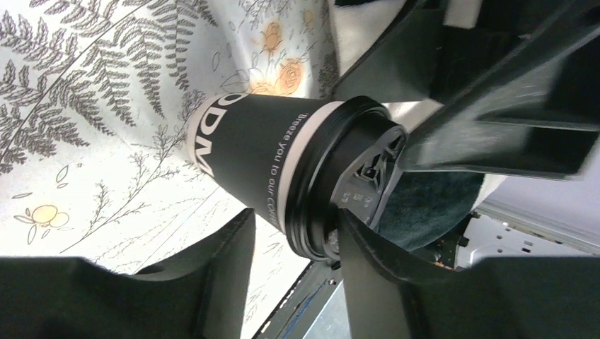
1. I'd like the distance from the camera to the spot at (224, 76).
Options: 21 cm | 37 cm
21 cm
2. Would you say the spot at (453, 218) or the spot at (307, 247) is farther from the camera?
Options: the spot at (307, 247) | the spot at (453, 218)
the spot at (453, 218)
3. depth of the spot at (266, 230)
Options: 31 cm | 54 cm
31 cm
4. Find the real distance, not the image one, between the spot at (453, 218) and the spot at (224, 76).
Options: 18 cm | 28 cm | 43 cm | 67 cm
28 cm
5. Can you tell how far the spot at (132, 61) is from the camera?
Options: 8 cm | 16 cm
16 cm
6. Give me the range from the camera to the spot at (410, 104).
Options: 14 cm | 26 cm
26 cm
7. The spot at (94, 15) is how far from the camera?
Options: 9 cm | 14 cm
14 cm
